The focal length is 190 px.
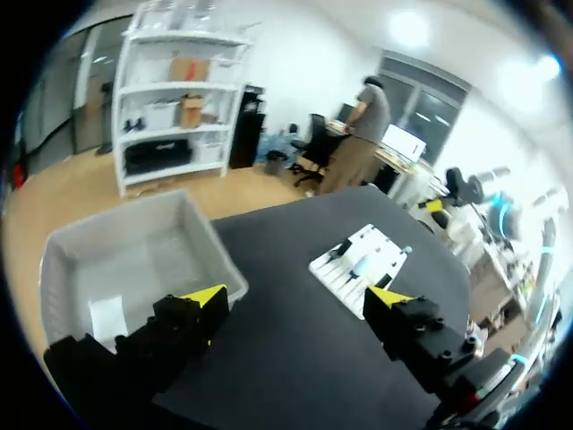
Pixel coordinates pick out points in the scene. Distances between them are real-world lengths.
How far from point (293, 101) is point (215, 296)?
2671 millimetres

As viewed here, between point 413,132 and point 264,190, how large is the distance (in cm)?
241.8

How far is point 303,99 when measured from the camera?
226.3 cm

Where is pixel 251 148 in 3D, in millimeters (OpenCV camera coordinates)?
(-514, -831, 2065)

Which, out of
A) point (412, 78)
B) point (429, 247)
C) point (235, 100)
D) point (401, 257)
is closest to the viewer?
point (401, 257)

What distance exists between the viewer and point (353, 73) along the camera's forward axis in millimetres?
2329

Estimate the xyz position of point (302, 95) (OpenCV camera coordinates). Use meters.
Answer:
(0.100, -1.708, 2.203)

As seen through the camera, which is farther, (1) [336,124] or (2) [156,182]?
(1) [336,124]

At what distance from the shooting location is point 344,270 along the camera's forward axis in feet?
1.24

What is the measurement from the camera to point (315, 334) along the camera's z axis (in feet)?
0.83

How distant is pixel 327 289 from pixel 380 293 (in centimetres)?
25.5

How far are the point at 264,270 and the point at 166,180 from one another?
5.851ft

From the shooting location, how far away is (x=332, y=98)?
2517mm

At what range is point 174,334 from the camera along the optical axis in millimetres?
51

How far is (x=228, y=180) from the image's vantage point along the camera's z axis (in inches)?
73.37

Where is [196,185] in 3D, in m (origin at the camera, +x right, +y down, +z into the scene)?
(-0.958, -0.323, 1.641)

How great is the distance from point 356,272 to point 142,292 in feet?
1.26

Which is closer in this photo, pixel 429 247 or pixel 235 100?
pixel 429 247

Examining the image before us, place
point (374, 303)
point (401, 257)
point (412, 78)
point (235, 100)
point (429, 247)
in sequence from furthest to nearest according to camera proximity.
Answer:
1. point (412, 78)
2. point (235, 100)
3. point (429, 247)
4. point (401, 257)
5. point (374, 303)

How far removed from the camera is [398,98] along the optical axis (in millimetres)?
2258

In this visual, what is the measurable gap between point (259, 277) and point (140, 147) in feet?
5.83

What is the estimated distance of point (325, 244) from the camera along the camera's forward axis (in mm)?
434
